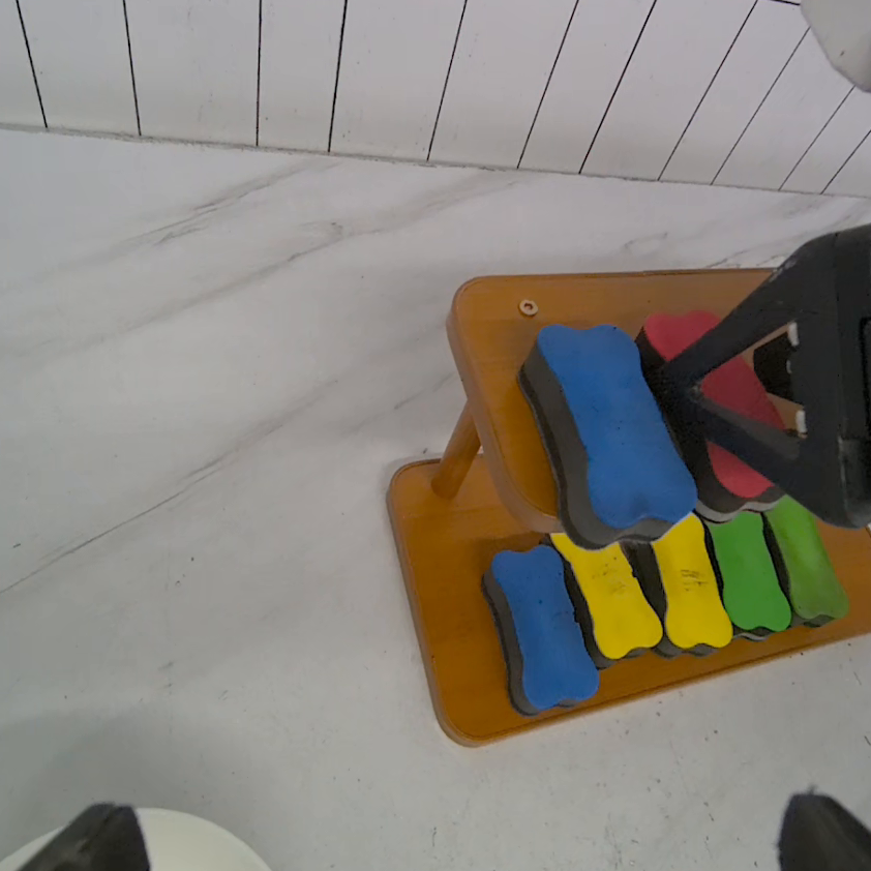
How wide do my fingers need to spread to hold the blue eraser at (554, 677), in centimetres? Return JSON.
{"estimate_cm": 3.6}

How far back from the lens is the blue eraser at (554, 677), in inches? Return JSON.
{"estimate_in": 12.2}

